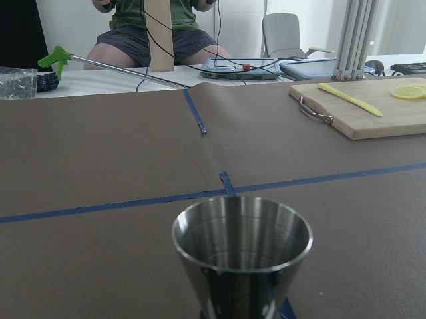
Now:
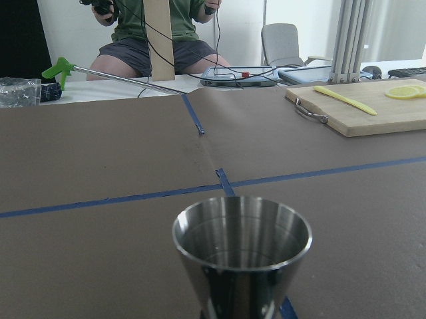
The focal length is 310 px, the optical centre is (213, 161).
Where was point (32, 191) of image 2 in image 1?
[30, 194]
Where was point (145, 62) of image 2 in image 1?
[144, 51]
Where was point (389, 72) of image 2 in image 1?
[392, 67]
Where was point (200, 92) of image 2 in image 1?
[201, 87]
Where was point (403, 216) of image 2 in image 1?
[411, 228]
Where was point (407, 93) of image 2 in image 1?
[412, 93]
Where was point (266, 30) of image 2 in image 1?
[267, 20]
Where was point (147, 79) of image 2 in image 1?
[146, 70]
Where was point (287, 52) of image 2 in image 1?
[287, 43]
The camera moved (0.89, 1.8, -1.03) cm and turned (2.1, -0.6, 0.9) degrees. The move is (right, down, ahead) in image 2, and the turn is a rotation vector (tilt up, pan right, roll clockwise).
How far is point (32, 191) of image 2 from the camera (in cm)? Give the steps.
In image 1: (30, 194)
Lens distortion: small
Corrected for the turn = (30, 194) rotated by (-2.1, 0.6, -0.9) degrees = (34, 208)
Shift in y = 208 − 191 = 17 px
Pixels from centre = 208 − 161 = 47 px
Depth = (focal length × move down − pixels from centre × move ahead) ÷ shift = (310 × 1.8 − 47 × (-1.03)) ÷ 17 = (558 − (-48.41)) ÷ 17 = 606.41 ÷ 17 = 35.7 cm
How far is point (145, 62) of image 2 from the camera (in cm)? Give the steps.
In image 1: (144, 51)
Lens distortion: small
Corrected for the turn = (144, 51) rotated by (-2.1, 0.6, -0.9) degrees = (147, 65)
Shift in y = 65 − 62 = 3 px, too small to triangulate
Depth by eye ≈ 150.4 cm
